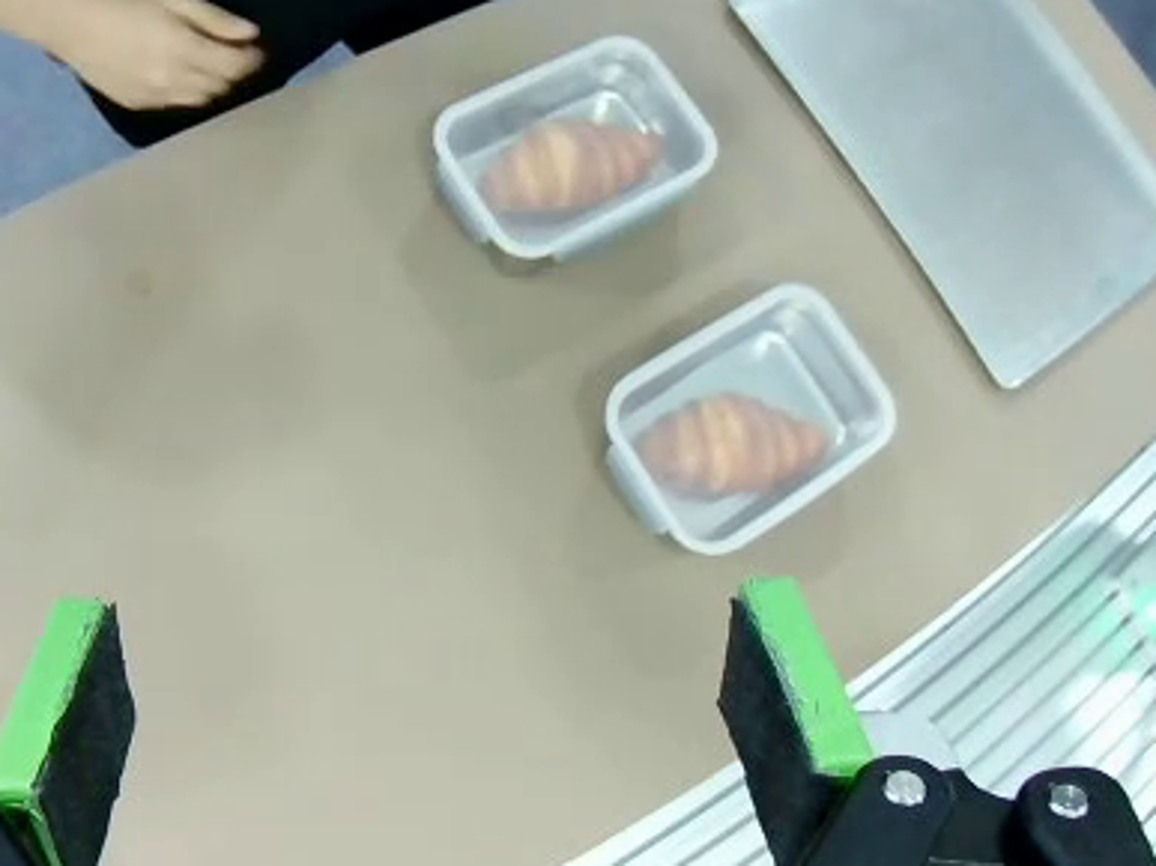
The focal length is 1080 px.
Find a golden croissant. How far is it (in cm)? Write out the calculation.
Pixel: (715, 449)
Edge pixels: (725, 394), (739, 494)
Size in the image = sqrt((739 - 725)^2 + (494 - 394)^2) = 101 px
Physical size ≈ 7.0 cm
Distance = focal length * physical size / size in the image = 1080 * 7.0 / 101 = 74.9 cm
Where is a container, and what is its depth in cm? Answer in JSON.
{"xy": [781, 353], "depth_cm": 77.3}
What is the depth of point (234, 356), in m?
0.751
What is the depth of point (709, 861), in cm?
76.9
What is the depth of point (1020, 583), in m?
0.856
